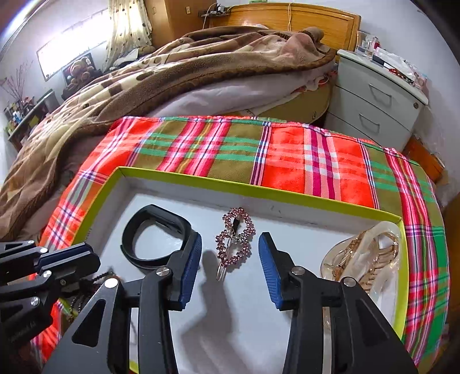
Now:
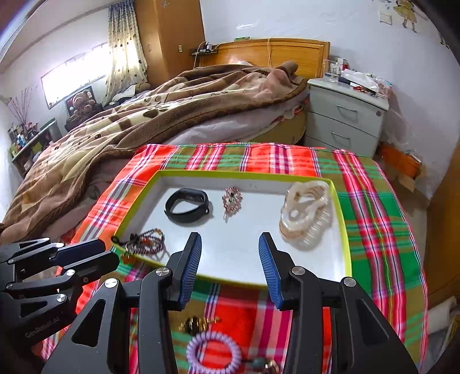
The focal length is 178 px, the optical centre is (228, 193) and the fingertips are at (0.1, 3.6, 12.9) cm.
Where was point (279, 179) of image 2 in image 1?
[321, 204]
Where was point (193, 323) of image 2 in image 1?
out of view
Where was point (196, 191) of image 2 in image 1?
[169, 214]
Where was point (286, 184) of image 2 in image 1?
[332, 216]
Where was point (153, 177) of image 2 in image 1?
[113, 175]
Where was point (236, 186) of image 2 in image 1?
[246, 207]
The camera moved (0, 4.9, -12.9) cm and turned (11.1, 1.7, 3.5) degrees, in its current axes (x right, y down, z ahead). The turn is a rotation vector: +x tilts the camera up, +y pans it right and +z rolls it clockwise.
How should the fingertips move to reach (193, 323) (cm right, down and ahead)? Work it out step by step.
Match in image 1: out of view, so can't triangulate
Depth ≈ 13.7 cm
Right of the camera ≈ -3.4 cm
Down from the camera ≈ 12.8 cm
From the fingertips = (right, down, depth) - fingertips = (-3.4, 12.8, 13.7) - (0.1, 3.6, 12.9) = (-3.5, 9.2, 0.8) cm
Would closing now pinch that exact spot? no
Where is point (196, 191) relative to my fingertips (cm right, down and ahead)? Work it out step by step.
Match in image 1: (169, 214)
Lens distortion: small
With the camera's turn undone = (169, 214) rotated by (-11.1, -1.7, -3.5) degrees = (163, 255)
Shift in y = 255 - 191 = 64 px
Pixels from centre = 255 - 193 = 62 px
Depth = (focal length · move down - pixels from centre · move ahead) / shift = (178 · 4.9 - 62 · (-12.9)) / 64 = (872.2 - (-799.8)) / 64 = 1672 / 64 = 26.1 cm
Right of the camera = (x - centre x) · depth / focal length = (196 - 228) · 26.1 / 178 = -4.7 cm
Down from the camera = (y - centre y) · depth / focal length = (191 - 193) · 26.1 / 178 = -0.3 cm
From the fingertips = (right, down, depth) - fingertips = (-4.7, -0.3, 26.1) - (0.1, 3.6, 12.9) = (-4.8, -3.9, 13.2) cm
Would closing now pinch that exact spot? no
